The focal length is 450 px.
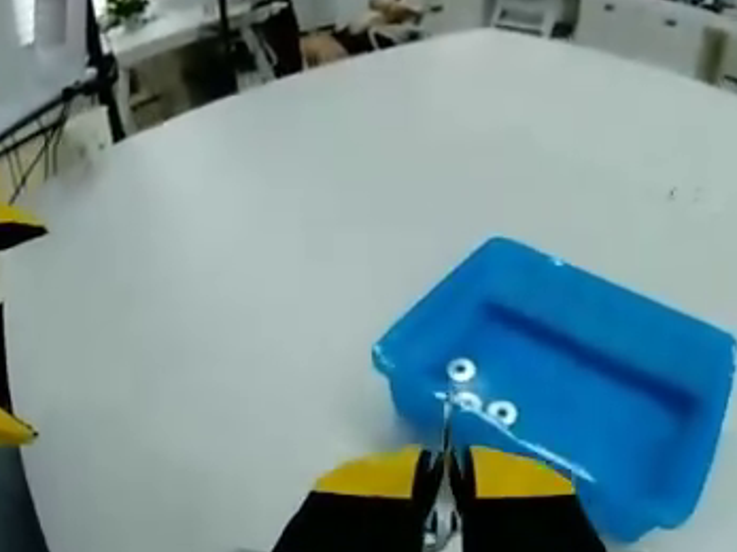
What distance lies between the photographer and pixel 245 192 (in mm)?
457

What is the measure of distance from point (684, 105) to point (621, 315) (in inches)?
23.54

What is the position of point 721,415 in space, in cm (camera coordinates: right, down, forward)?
(16.1, 7.2, 15.6)

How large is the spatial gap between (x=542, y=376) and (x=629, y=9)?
2593 mm

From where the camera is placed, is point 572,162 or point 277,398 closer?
point 277,398

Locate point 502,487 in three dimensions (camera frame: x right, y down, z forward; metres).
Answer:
(0.026, 0.045, 0.084)

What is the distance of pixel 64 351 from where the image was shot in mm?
304

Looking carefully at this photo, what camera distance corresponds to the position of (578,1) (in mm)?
2124

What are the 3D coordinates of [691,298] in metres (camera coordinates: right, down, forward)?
(0.242, 0.023, 0.277)

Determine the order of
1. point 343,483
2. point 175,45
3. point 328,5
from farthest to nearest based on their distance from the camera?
point 328,5 > point 175,45 > point 343,483

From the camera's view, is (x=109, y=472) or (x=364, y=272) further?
(x=364, y=272)

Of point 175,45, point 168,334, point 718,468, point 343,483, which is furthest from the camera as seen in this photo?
point 175,45

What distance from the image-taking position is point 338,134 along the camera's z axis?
543 mm

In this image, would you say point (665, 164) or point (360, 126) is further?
point (360, 126)

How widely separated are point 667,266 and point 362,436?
0.892ft

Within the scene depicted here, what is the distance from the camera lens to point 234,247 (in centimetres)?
38.5

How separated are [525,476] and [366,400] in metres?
0.177

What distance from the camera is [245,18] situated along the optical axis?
73.04 inches

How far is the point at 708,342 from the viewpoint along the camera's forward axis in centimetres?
19.4

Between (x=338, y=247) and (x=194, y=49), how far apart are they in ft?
8.144

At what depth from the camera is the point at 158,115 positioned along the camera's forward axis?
114.84 inches

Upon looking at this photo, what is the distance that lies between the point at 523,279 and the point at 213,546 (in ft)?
0.788

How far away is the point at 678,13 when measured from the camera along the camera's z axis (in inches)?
65.39
